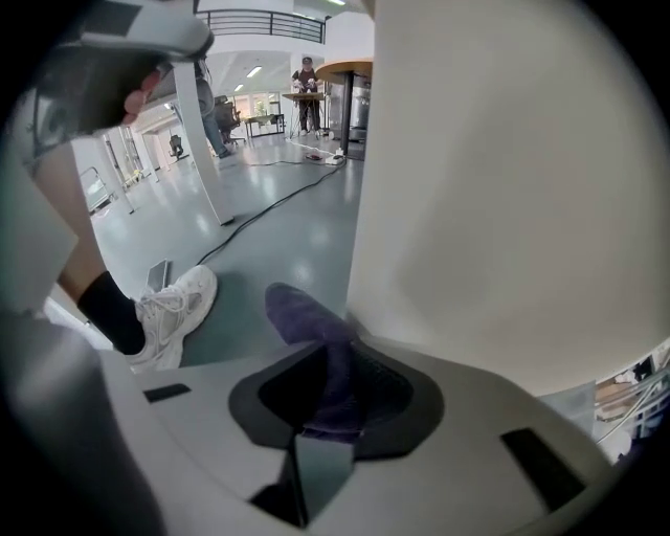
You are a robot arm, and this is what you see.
> Estimate the camera's range to the spot at x=290, y=163.
[a] 473.7cm
[b] 106.4cm
[c] 287.9cm
[d] 175.0cm
[b] 106.4cm
> Distance of the spot at x=245, y=248 relative to the spot at x=202, y=328?
[a] 24.3cm
[b] 50.4cm
[a] 24.3cm
> Where along the depth axis is the spot at x=307, y=229, counting from the camera?
[a] 49.5cm
[b] 88.1cm
[a] 49.5cm
> Please report the distance between the lens and the spot at x=359, y=144.
[a] 398.8cm
[b] 189.2cm
[b] 189.2cm
